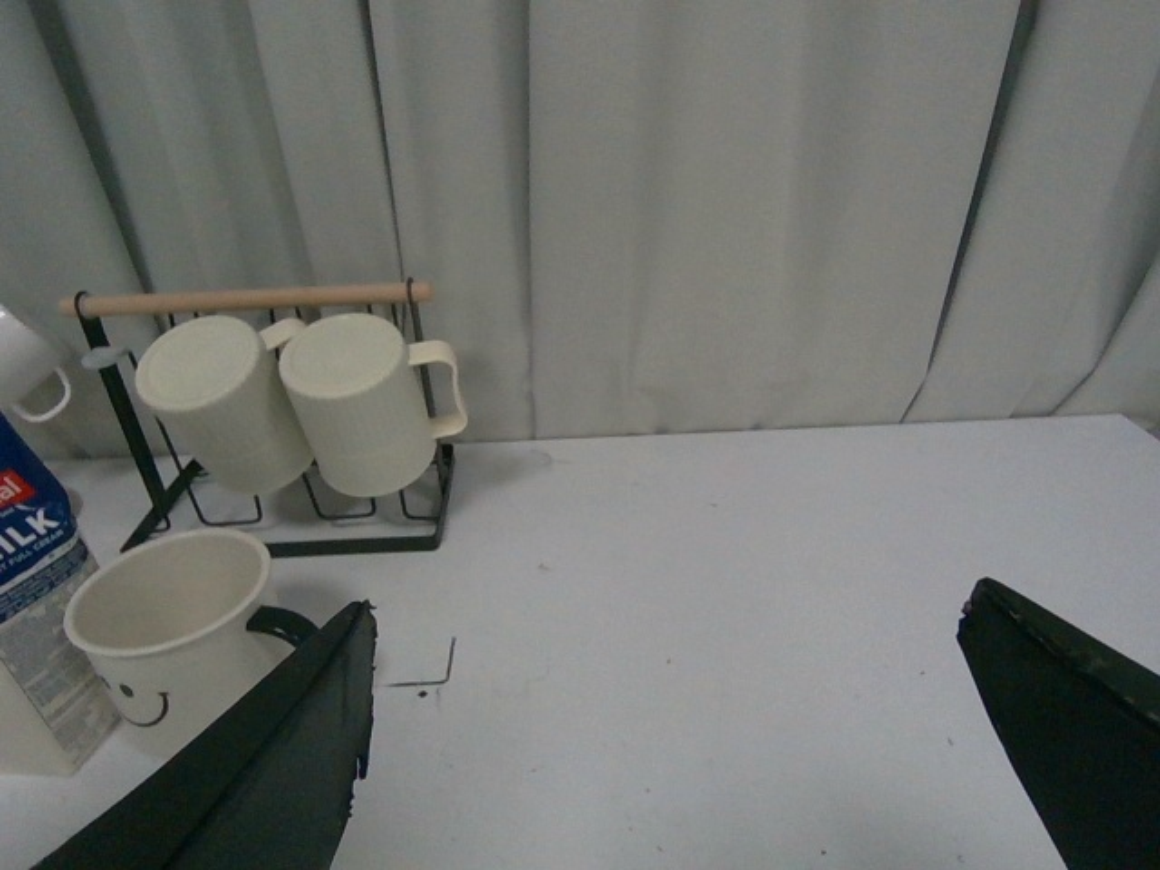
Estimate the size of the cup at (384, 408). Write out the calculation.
True size ≈ 11.4 cm
Edges: (346, 315), (414, 479)
Size in pixels = √((414 - 346)² + (479 - 315)²) = 178 px
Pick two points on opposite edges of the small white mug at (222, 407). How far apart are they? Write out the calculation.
True size ≈ 11.3 cm
Edges: (219, 315), (226, 487)
Size in pixels = √((226 - 219)² + (487 - 315)²) = 172 px
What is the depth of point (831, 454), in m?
0.628
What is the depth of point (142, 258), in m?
0.535
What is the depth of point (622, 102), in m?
0.474
